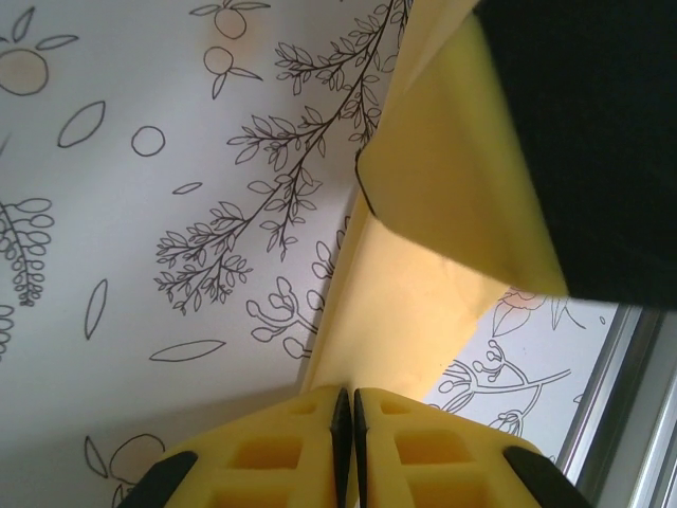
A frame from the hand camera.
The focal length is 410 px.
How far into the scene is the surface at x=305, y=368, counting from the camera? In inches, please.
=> 4 in
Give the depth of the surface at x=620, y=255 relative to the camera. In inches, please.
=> 2 in
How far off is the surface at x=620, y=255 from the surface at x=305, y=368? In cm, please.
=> 7 cm
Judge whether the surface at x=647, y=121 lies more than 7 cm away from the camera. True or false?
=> False
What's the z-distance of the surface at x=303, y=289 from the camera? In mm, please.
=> 92 mm
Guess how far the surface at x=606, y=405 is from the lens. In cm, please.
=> 16 cm
